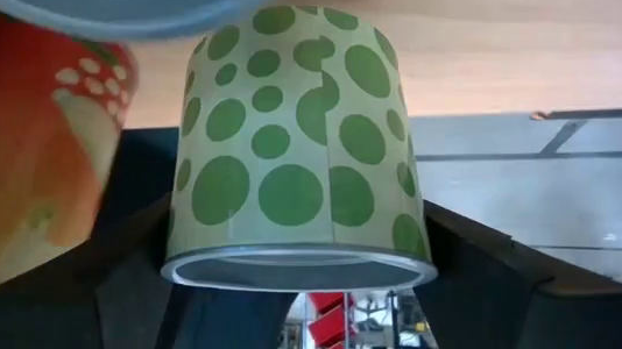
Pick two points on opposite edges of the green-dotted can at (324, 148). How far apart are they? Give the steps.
Actual size: about 5.4 cm
Edge pixels: (178, 148), (412, 148)
Apparent size = 412 - 178 = 234 px
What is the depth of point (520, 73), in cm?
14.3
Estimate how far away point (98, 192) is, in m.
0.131
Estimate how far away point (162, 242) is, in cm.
8.7
